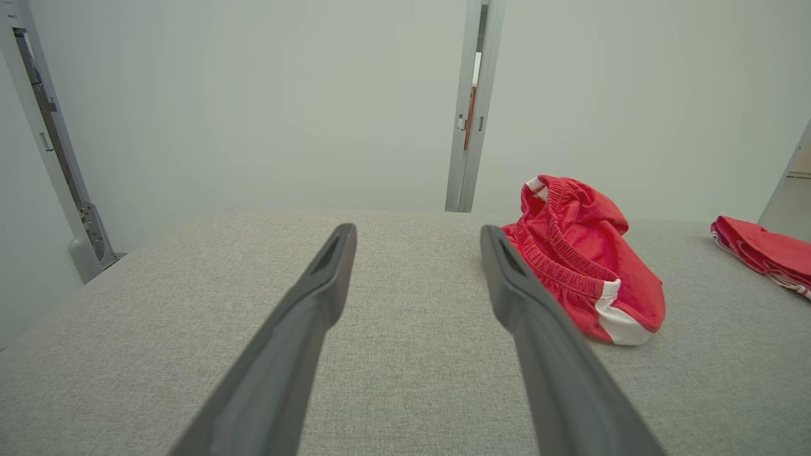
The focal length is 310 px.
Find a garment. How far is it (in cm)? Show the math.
Pixel: (570, 228)
Endpoints: (531, 180), (648, 338)
Size in the image = √((648 − 531)² + (338 − 180)²) = 197 px
Real size ≈ 19.4 cm
Depth = focal length × real size ÷ size in the image = 310 × 19.4 ÷ 197 = 30.5 cm
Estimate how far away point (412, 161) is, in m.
0.815
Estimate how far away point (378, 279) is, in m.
0.348
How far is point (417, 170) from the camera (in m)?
0.825
